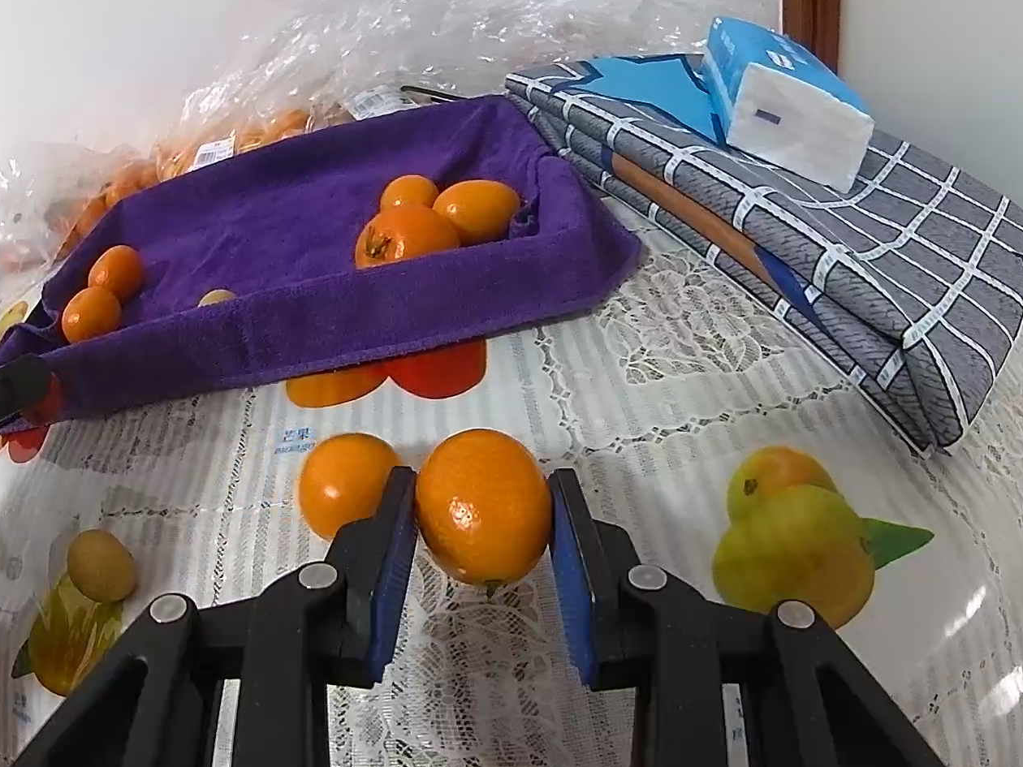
Question: The round orange fruit near (398,234) is fixed. To meet it, should the purple towel near (267,226) go farther from the camera or closer to the camera? Reply with one of those two words. Answer in JSON.
Answer: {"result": "closer"}

Question: To get the small orange fruit near (348,468) onto the purple towel near (267,226), is the required image direction down or up? Answer in JSON.
Answer: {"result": "up"}

Question: With respect to the round orange fruit near (398,234), what is the relative position of the small orange fruit near (348,468) along the camera's left/right, up/down and forward/back axes? Use cm. Round it. Positive means right and up and forward. Answer in JSON.
Answer: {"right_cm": 0, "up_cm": -8, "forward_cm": -6}

Question: Please say which way the purple towel near (267,226) must be moved horizontally for it to be centred in this photo. Answer in JSON.
Answer: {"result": "right"}

